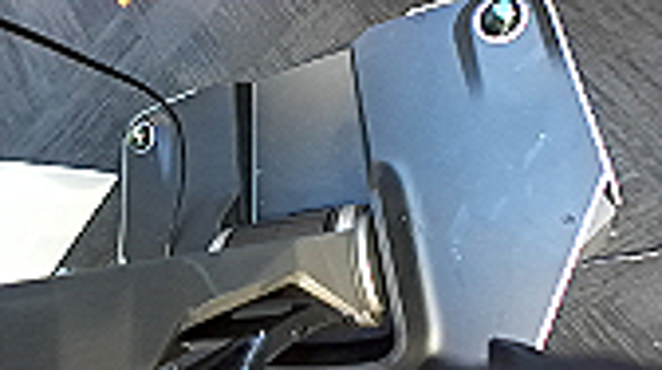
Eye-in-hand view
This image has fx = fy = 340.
Question: Depth comparison between the point at [25, 61] and the point at [139, 68]: which is farther?
Answer: point at [25, 61]

Question: The point at [648, 198] to the point at [116, 88], how far in inches?
Answer: 48.1

Question: Please tell me the depth of the point at [112, 257] as seen from the camera. [inches]
Answer: 37.2

Question: For this image, determine the depth of the point at [648, 198]. [inches]
Answer: 21.1

